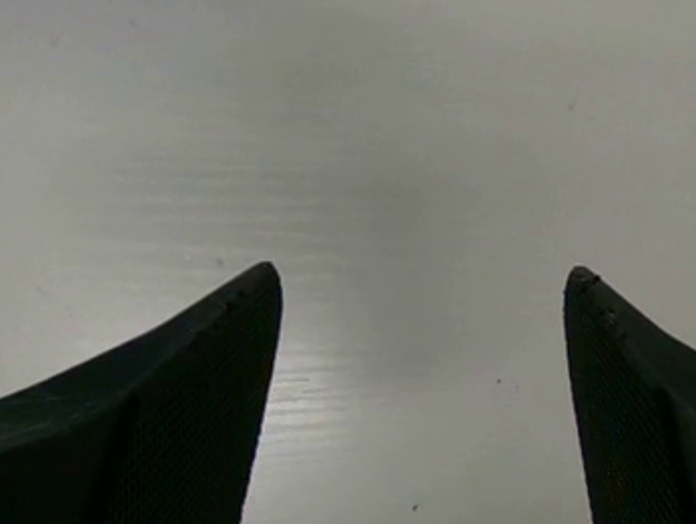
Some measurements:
Between the surface at <612, 514> and the surface at <426, 498>, the distance is 9 inches.
Seen from the camera, the surface at <620, 496> lies at a depth of 4 inches.
Measured point to point, the surface at <620, 496> and the surface at <141, 251> are 7 inches apart.
In the comparison between the surface at <141, 251> and the surface at <612, 514>, the closer to the camera is the surface at <612, 514>.
The depth at the surface at <622, 510> is 4 inches.
